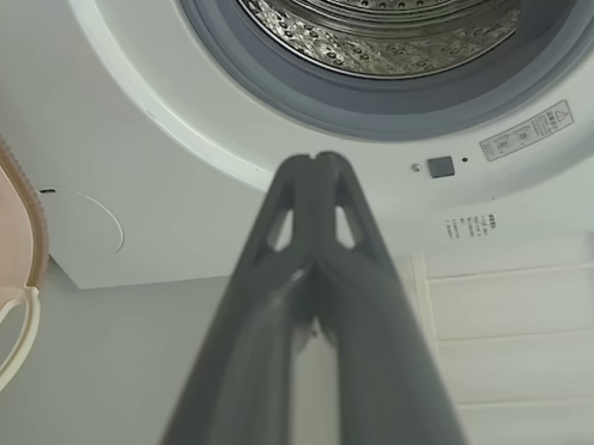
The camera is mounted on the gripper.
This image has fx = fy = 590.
### Give me the depth of pixel x=222, y=79. Tell me briefly.
The estimated depth of pixel x=222, y=79 from the camera is 19.9 in.

### Taking depth into account, what's the distance between pixel x=303, y=12 and pixel x=412, y=65? Tell me briefly.
The segment joining pixel x=303, y=12 and pixel x=412, y=65 has a length of 4.2 in.

### What's the camera's distance to pixel x=235, y=128? Tell me briefly.
Pixel x=235, y=128 sits 21.3 in from the camera.

### Need the farther of pixel x=303, y=12 and pixel x=504, y=345 from the camera. Tell me briefly.
Of pixel x=303, y=12 and pixel x=504, y=345, the more distant from the viewpoint is pixel x=504, y=345.

